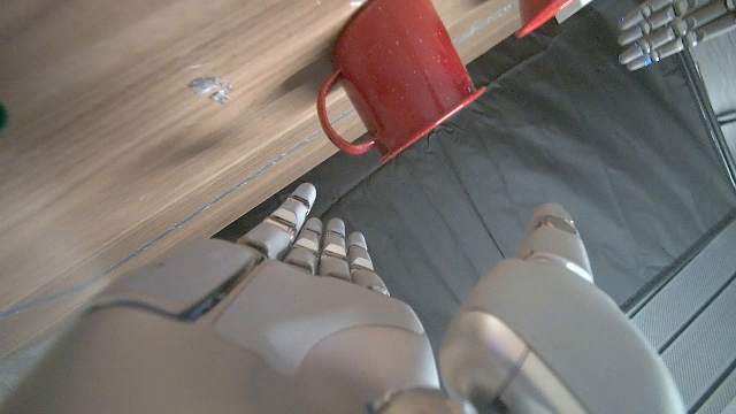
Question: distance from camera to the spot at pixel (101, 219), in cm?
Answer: 18.6 centimetres

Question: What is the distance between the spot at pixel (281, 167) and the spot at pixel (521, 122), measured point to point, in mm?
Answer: 651 millimetres

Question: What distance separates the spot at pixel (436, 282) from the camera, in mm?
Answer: 694 millimetres

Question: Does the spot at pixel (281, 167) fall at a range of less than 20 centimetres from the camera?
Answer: nope

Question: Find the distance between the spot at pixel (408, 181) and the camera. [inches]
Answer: 25.8 inches

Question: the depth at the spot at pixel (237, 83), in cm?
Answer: 14.5 centimetres

